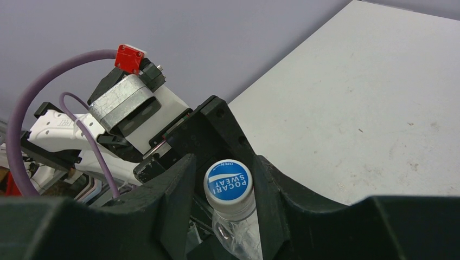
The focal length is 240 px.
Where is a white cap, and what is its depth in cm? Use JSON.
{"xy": [227, 184], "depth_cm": 14.1}
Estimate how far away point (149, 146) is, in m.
0.21
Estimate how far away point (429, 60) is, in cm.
53.6
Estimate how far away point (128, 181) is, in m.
0.52
